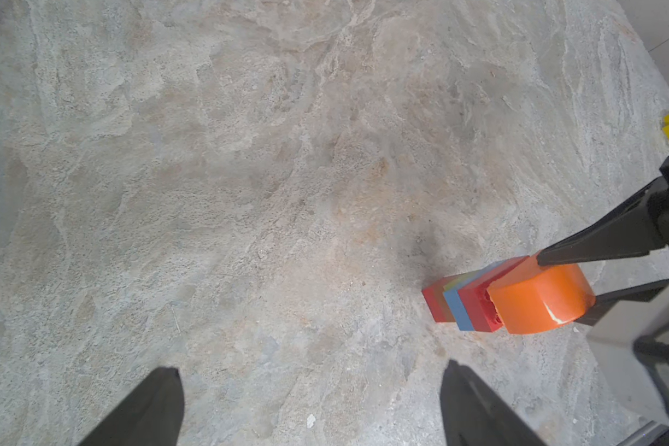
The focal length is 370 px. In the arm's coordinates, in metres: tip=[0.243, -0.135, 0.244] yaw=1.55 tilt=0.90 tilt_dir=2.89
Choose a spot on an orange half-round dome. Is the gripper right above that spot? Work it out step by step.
Orange half-round dome: at (536, 300)
Spot straight below the gripper: (238, 350)
Gap right in the image ~ 0.180 m
Gap up in the image ~ 0.029 m
Image right, in the arm's axes = (cos(yaw), sin(yaw)) = (cos(1.55), sin(1.55)) = (0.021, 1.000)
Image up, in the arm's axes = (-sin(yaw), cos(yaw)) = (-1.000, 0.021)
Move = gap right * image right + gap up * image up = 0.180 * (0.021, 1.000) + 0.029 * (-1.000, 0.021) = (-0.025, 0.181) m
New position = tip + move = (0.243, -0.135) + (-0.025, 0.181) = (0.218, 0.046) m
Distance to move = sqrt((-0.025)**2 + 0.181**2) = 0.183 m
Lined up (within 0.02 m)? 0.183 >= 0.02, so no
